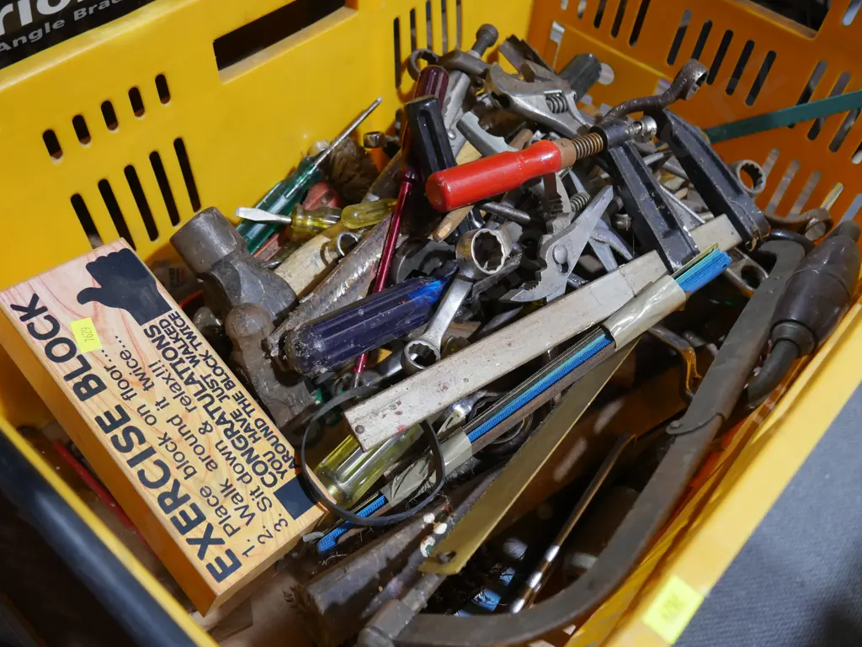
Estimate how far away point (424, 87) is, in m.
0.522
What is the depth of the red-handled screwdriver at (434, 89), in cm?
53.3
